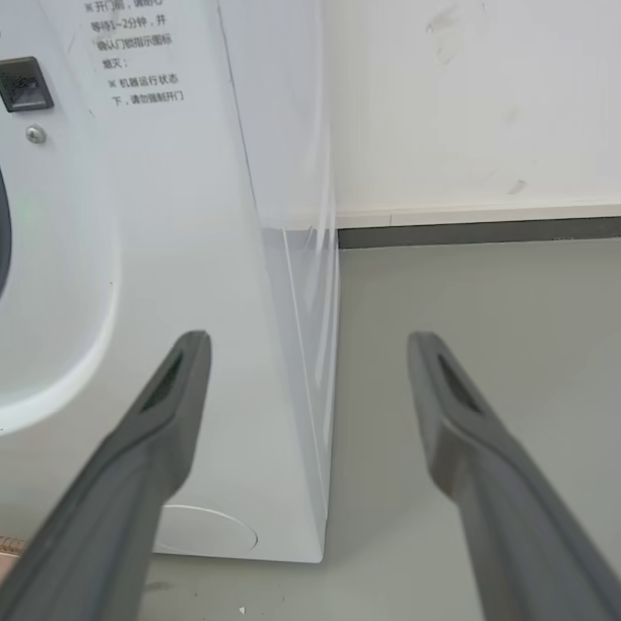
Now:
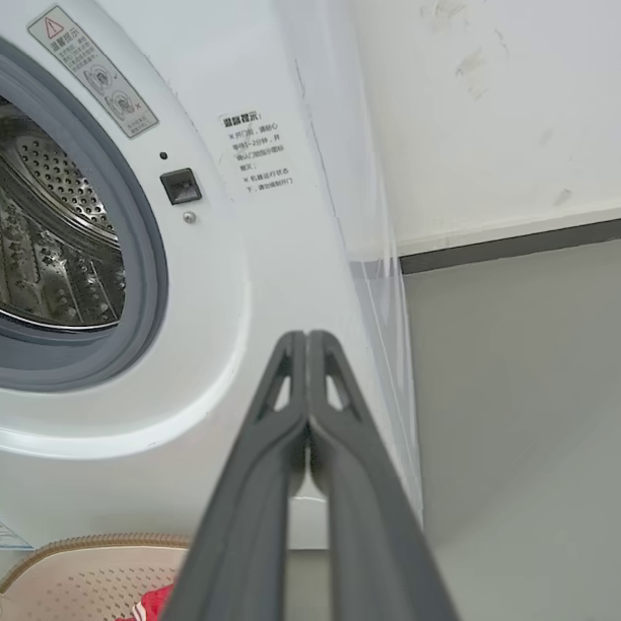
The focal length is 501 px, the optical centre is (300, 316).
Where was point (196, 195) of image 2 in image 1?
[44, 101]
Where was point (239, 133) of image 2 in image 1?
[102, 4]
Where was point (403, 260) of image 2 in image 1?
[341, 233]
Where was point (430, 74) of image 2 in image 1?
[396, 26]
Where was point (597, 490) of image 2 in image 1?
hidden
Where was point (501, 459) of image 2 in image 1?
[420, 465]
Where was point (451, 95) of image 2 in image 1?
[415, 55]
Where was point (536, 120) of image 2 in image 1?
[502, 98]
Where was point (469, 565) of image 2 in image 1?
[371, 585]
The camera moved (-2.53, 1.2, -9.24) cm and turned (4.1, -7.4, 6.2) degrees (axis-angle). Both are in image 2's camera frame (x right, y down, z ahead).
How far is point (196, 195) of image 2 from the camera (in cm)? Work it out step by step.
Same point in image 1: (44, 101)
Lens distortion: small
Corrected for the turn = (44, 101) rotated by (-4.1, 7.4, -6.2) degrees = (108, 176)
Disparity in x = 108 - 196 = -88 px
Pixels from centre = 108 - 300 = -192 px
Depth = (focal length * move right - pixels from centre * move ahead) / disparity = (501 * (-2.53) - (-192) * (-9.24)) / (-88) = (-1267.53 - 1774.08) / (-88) = -3041.61 / (-88) = 34.6 cm
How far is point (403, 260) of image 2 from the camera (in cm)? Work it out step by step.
Same point in image 1: (341, 233)
Lens distortion: small
Corrected for the turn = (341, 233) rotated by (-4.1, 7.4, -6.2) degrees = (399, 261)
Disparity in x = 399 - 403 = -4 px, too small to triangulate
Depth: about 103.1 cm
